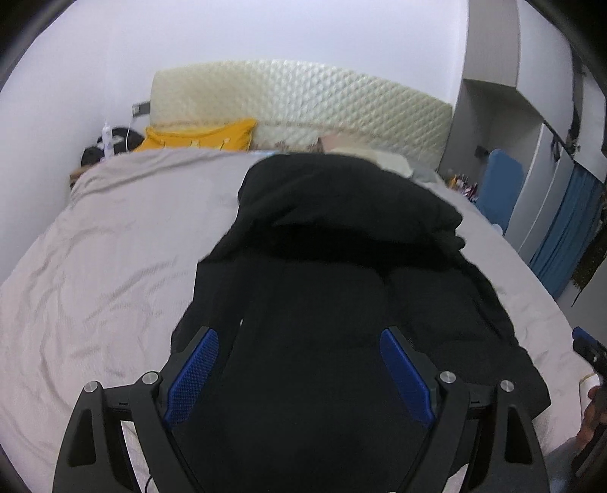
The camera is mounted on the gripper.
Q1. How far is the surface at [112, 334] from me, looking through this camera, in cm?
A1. 25

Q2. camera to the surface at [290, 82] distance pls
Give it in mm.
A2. 911

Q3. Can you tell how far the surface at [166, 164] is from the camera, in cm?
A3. 73

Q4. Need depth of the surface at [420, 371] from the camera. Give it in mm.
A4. 74

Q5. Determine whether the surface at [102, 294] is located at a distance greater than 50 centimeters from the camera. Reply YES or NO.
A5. NO

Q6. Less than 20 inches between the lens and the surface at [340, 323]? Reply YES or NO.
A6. YES

